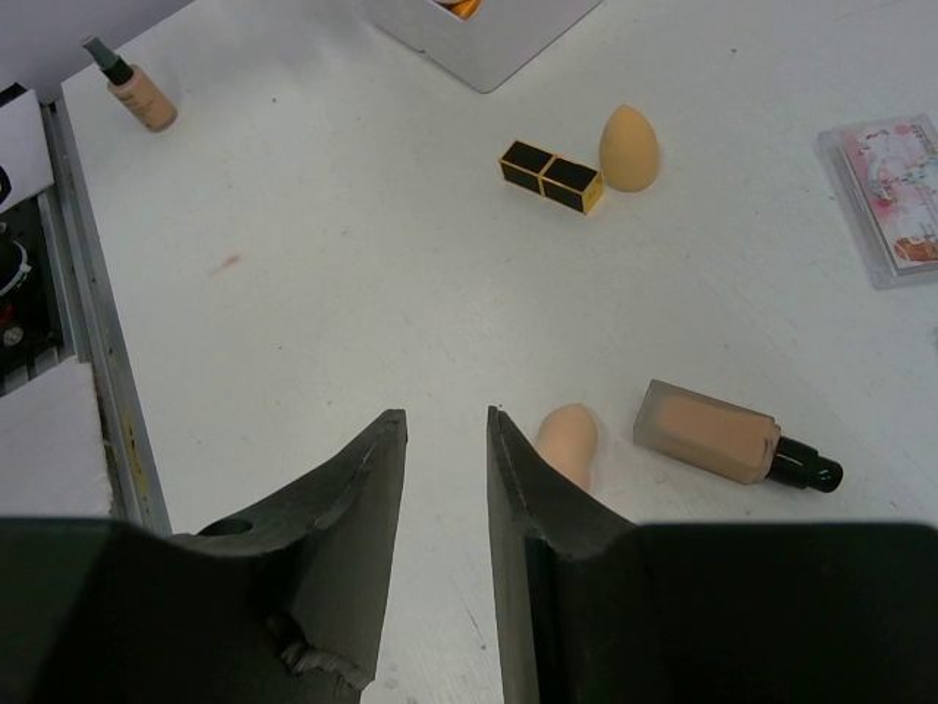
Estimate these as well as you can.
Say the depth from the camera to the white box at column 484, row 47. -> about 17.4 in
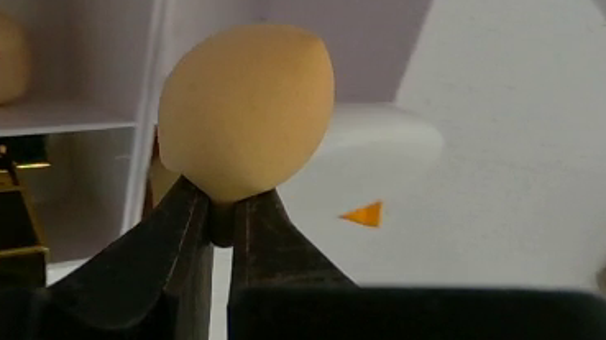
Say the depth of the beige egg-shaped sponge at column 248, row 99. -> about 4.6 in
